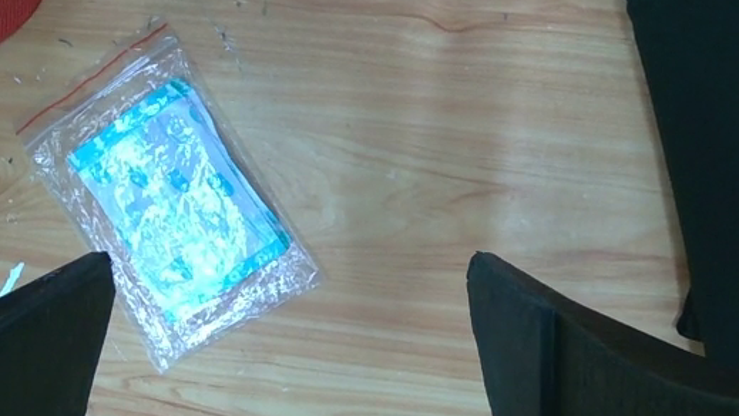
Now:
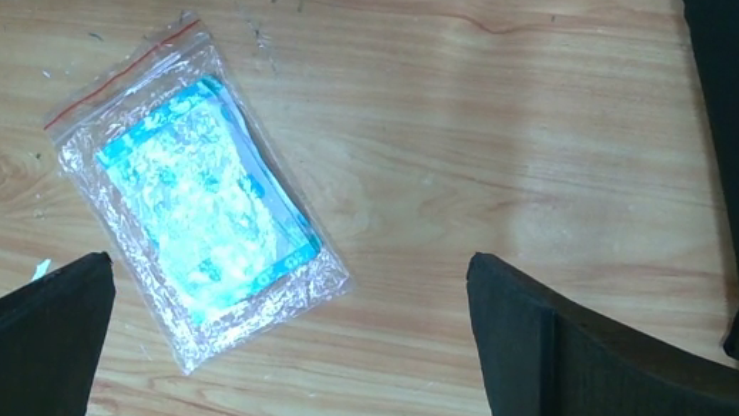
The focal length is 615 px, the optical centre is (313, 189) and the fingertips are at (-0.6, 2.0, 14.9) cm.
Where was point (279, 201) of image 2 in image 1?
[248, 198]
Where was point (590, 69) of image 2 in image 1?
[542, 64]
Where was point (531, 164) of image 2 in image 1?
[489, 156]
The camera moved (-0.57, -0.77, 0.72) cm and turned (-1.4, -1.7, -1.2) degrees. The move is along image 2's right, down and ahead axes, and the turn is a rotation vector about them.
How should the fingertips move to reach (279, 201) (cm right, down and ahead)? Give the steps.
Same point in image 1: (248, 198)
Lens distortion: small
Corrected for the turn = (248, 198) rotated by (1.4, 1.7, 1.2) degrees = (266, 182)
Disparity in y = 182 - 201 = -19 px
Pixels from centre = 182 - 189 = -7 px
Depth = (focal length * move down - pixels from centre * move ahead) / disparity = (615 * (-0.77) - (-7) * 0.72) / (-19) = (-473.55 - (-5.04)) / (-19) = -468.51 / (-19) = 24.7 cm
Right of the camera = (x - centre x) * depth / focal length = (279 - 313) * 24.7 / 615 = -1.4 cm
Down from the camera = (y - centre y) * depth / focal length = (201 - 189) * 24.7 / 615 = 0.5 cm
Offset = (right, down, depth) - fingertips = (-1.4, 0.5, 24.7) - (-0.6, 2.0, 14.9) = (-0.8, -1.5, 9.8) cm
Between the fingers? no
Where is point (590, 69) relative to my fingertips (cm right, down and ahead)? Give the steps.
Same point in image 1: (542, 64)
Lens distortion: small
Corrected for the turn = (542, 64) rotated by (1.4, 1.7, 1.2) degrees = (567, 52)
Disparity in x = 567 - 590 = -23 px
Pixels from centre = 567 - 313 = 254 px
Depth = (focal length * move right - pixels from centre * move ahead) / disparity = (615 * (-0.57) - 254 * 0.72) / (-23) = (-350.55 - 182.88) / (-23) = -533.43 / (-23) = 23.2 cm
Right of the camera = (x - centre x) * depth / focal length = (590 - 313) * 23.2 / 615 = 10.4 cm
Down from the camera = (y - centre y) * depth / focal length = (69 - 189) * 23.2 / 615 = -4.5 cm
Offset = (right, down, depth) - fingertips = (10.4, -4.5, 23.2) - (-0.6, 2.0, 14.9) = (11.0, -6.5, 8.3) cm
Between the fingers? no
